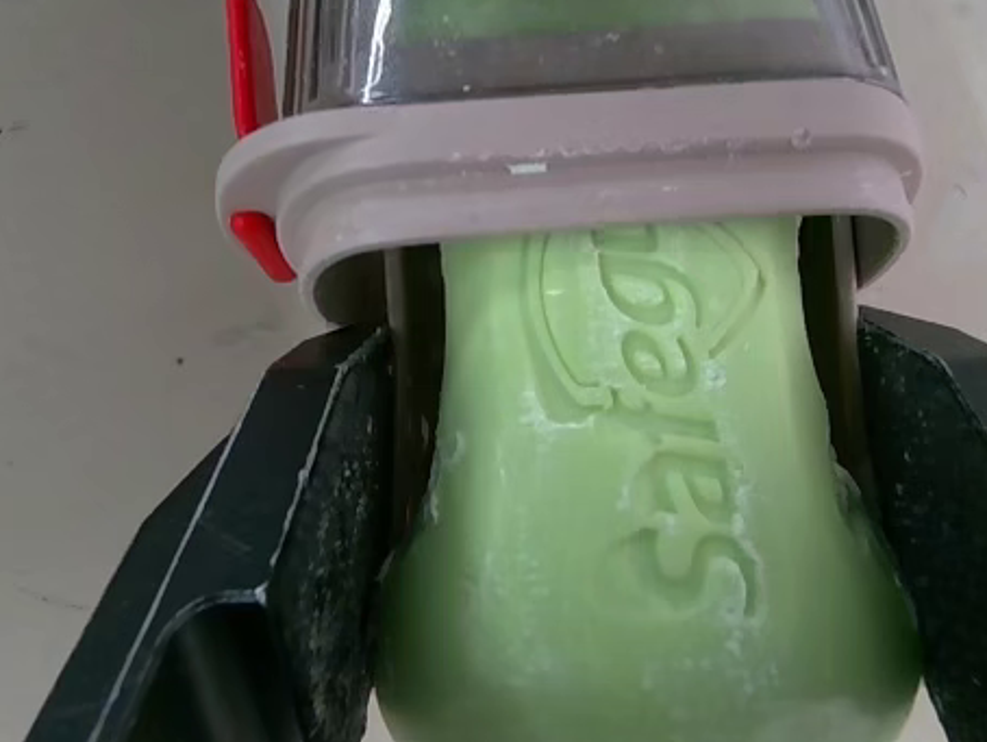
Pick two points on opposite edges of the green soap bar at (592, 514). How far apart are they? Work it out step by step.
Physical span: about 4.0 cm
Opposite edges: (422, 514), (866, 514)
Span in the image = 866 - 422 = 444 px
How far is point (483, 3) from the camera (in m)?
0.08
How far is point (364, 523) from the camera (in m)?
0.08
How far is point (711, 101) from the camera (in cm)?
7.3
